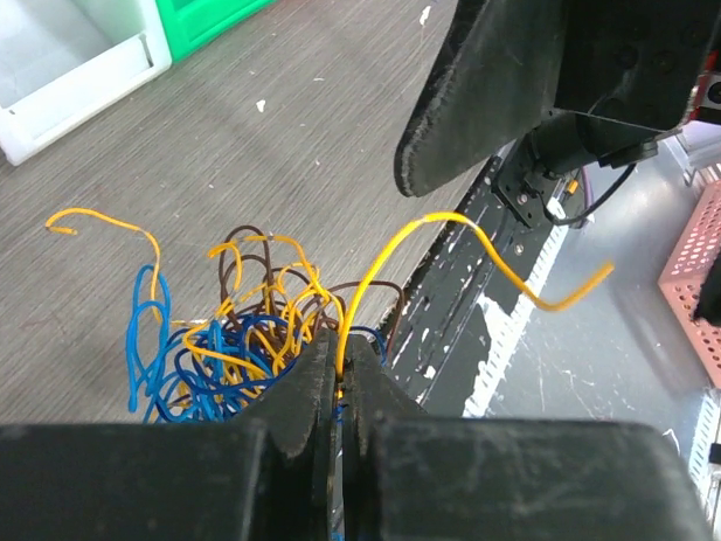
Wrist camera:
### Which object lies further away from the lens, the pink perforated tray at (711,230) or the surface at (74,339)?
pink perforated tray at (711,230)

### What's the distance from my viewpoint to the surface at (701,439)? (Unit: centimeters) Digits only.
67.8

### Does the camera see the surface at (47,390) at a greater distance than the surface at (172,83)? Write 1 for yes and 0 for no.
0

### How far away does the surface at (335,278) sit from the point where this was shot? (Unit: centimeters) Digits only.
40.9

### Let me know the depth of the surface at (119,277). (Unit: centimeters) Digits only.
31.8

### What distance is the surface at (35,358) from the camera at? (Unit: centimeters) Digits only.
28.5

